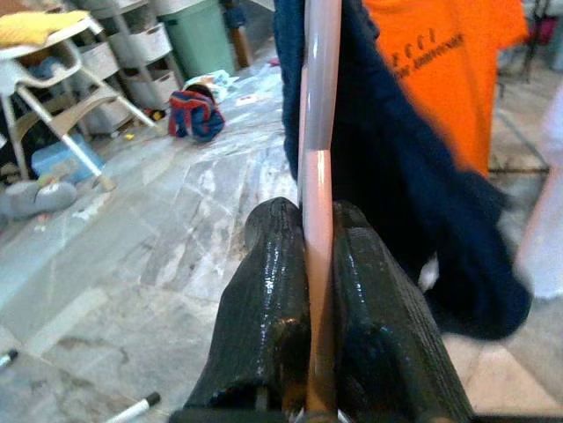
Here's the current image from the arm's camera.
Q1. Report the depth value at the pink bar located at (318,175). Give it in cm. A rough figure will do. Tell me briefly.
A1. Its depth is about 8 cm.

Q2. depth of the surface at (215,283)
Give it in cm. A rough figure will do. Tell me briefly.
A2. I'd estimate 111 cm.

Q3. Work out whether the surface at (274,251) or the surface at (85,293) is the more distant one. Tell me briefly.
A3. The surface at (85,293) lies farther out.

